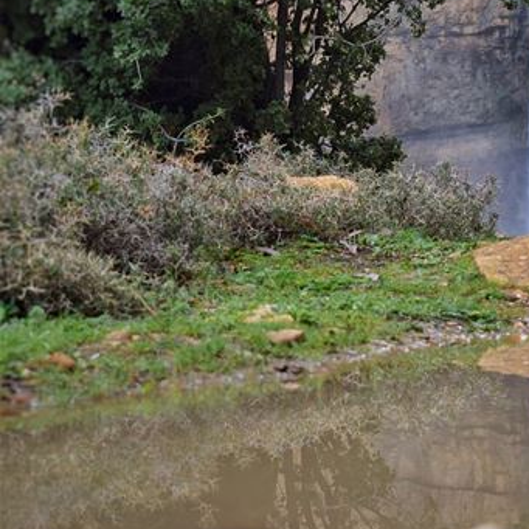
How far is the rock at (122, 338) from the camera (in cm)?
735.2
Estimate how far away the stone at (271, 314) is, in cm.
814.1
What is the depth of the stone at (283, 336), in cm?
768.4
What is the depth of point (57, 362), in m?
6.805
